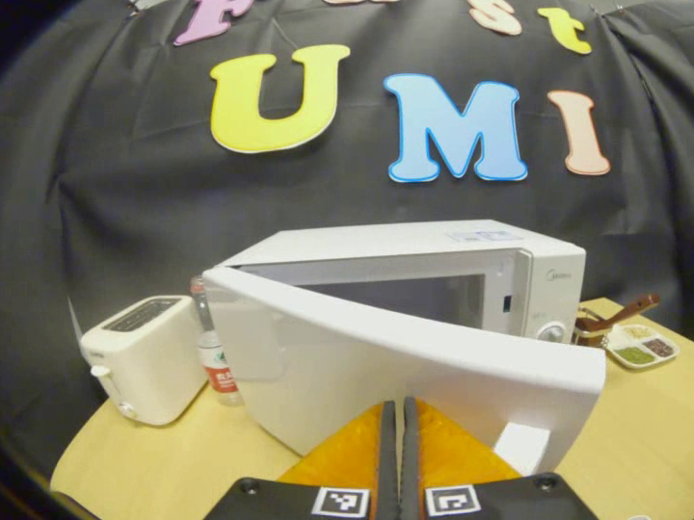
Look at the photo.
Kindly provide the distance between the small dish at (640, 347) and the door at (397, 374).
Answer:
62.8 cm
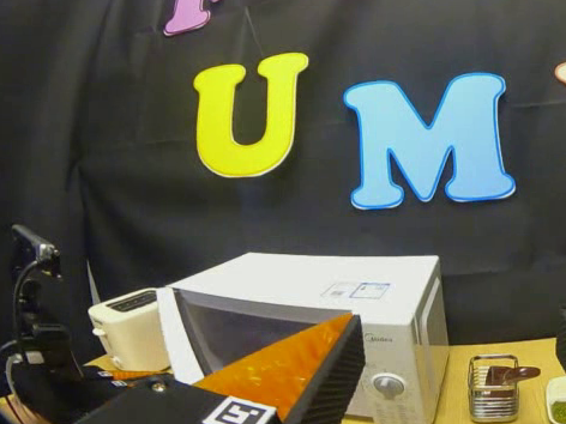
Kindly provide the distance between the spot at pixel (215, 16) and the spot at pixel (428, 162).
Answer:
75.5 cm
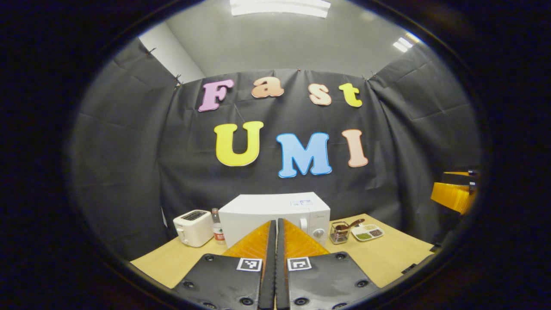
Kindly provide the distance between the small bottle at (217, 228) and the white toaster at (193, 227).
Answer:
12.1 cm
